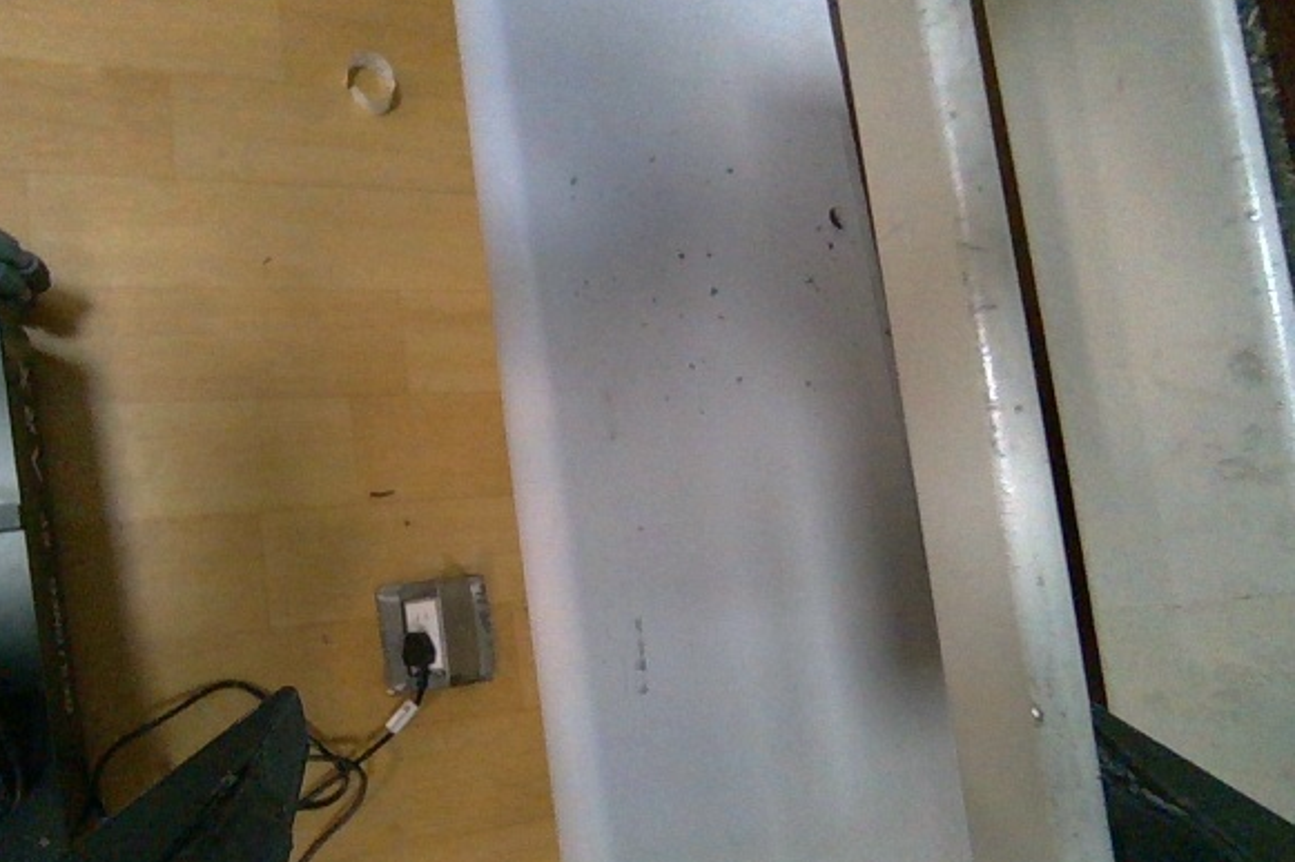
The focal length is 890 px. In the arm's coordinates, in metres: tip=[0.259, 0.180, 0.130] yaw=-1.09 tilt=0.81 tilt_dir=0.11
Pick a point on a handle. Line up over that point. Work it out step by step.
Handle: pixel (972, 529)
Going straight down, the gripper lands at: (413, 707)
Gap right in the image: about 0.024 m
Gap up in the image: about 0.019 m
Image right, in the arm's axes = (cos(yaw), sin(yaw)) = (cos(-1.09), sin(-1.09)) = (0.462, -0.887)
Image up, in the arm's axes = (-sin(yaw), cos(yaw)) = (0.887, 0.462)
Move = gap right * image right + gap up * image up = 0.024 * (0.462, -0.887) + 0.019 * (0.887, 0.462) = (0.028, -0.013) m
Target = tip + move = (0.259, 0.180) + (0.028, -0.013) = (0.287, 0.167) m
Length of the move = sqrt(0.028^2 + (-0.013)^2) = 0.031 m
Lined up before moving (within 0.02 m)? 0.031 >= 0.02, so no
